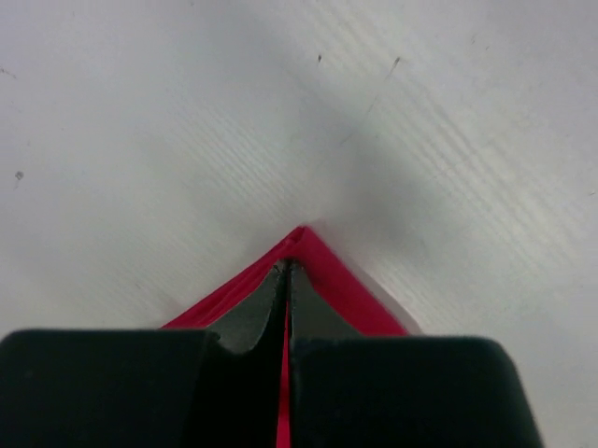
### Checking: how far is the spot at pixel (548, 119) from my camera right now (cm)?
Approximately 13.2cm

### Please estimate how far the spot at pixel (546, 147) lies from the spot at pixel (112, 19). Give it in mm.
Approximately 178mm

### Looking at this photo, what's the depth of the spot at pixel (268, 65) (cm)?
Approximately 14.3cm

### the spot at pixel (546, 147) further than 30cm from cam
No

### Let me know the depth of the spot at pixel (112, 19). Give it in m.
Approximately 0.147m

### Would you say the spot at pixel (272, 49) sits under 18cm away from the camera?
Yes

